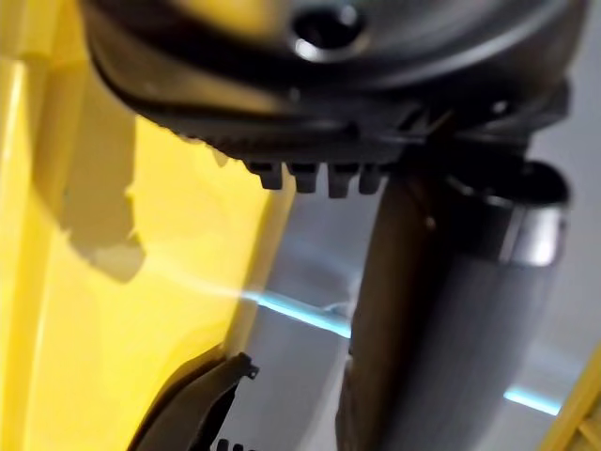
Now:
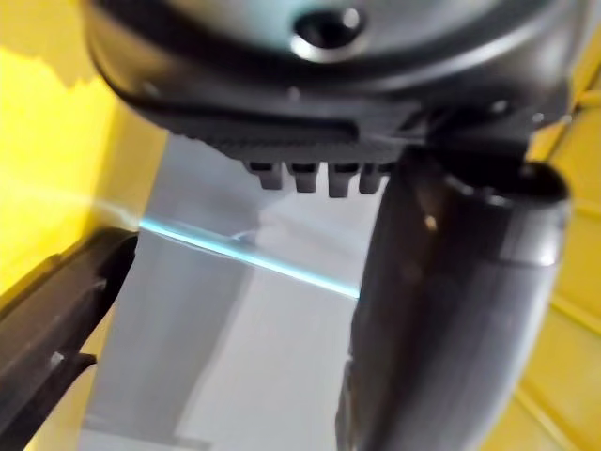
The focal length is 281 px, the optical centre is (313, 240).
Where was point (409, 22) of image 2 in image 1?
moved
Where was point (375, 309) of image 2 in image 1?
on the gripper
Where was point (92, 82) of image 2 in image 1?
[245, 241]
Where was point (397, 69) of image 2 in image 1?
on the gripper
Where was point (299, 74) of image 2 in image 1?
on the gripper
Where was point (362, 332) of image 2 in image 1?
on the gripper
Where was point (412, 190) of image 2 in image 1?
on the gripper
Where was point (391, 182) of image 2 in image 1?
on the gripper
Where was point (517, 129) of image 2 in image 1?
on the gripper
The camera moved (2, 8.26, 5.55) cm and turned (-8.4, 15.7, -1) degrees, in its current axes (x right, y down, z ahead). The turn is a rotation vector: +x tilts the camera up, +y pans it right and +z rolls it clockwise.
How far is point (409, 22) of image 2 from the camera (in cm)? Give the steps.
Match in image 1: it moved, so can't triangulate
Depth ~ 4.2 cm
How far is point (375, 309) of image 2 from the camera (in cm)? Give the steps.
Match in image 1: it moves with the camera, so can't triangulate
Depth ~ 6.5 cm
